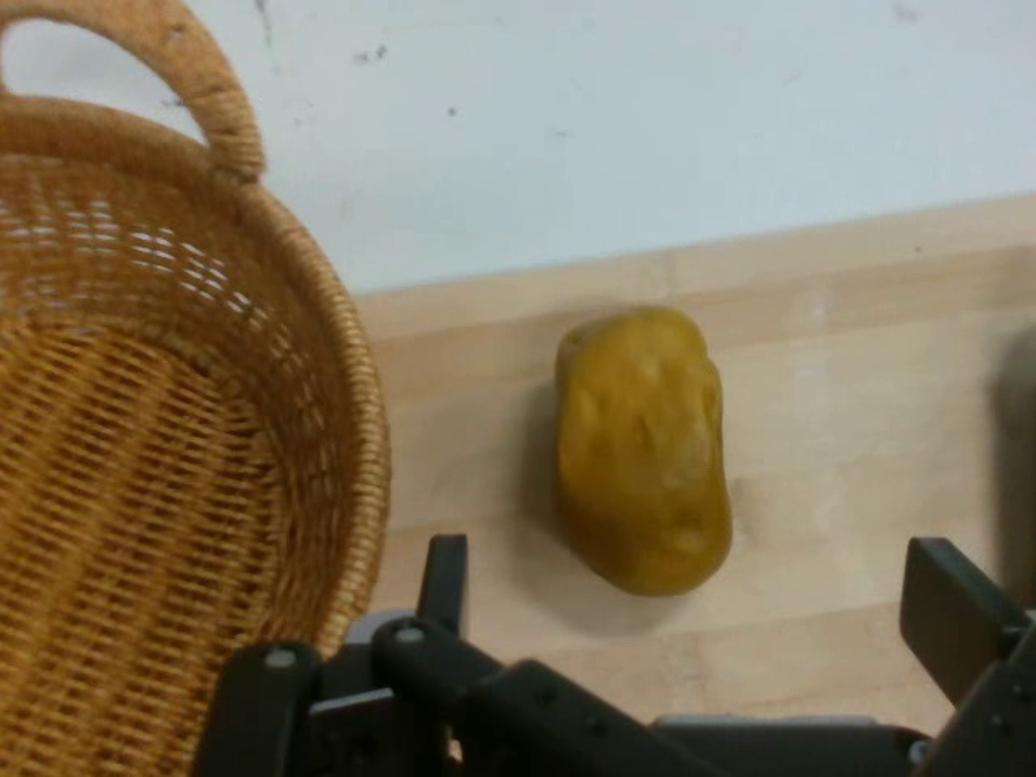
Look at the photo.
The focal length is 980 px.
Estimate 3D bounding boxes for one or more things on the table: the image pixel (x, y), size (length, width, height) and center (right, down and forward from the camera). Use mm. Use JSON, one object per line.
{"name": "yellow potato", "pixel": [643, 497], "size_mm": [86, 49, 51], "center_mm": [38, 23, 313]}

